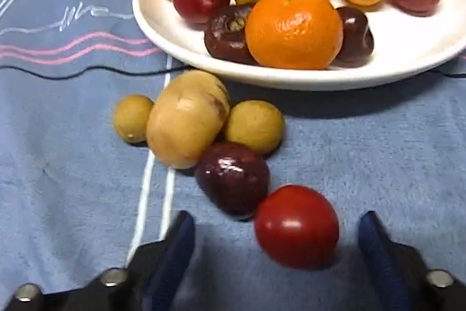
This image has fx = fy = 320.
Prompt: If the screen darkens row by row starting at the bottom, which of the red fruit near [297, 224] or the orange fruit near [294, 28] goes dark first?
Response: the red fruit

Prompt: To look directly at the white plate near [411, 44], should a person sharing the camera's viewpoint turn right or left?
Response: right

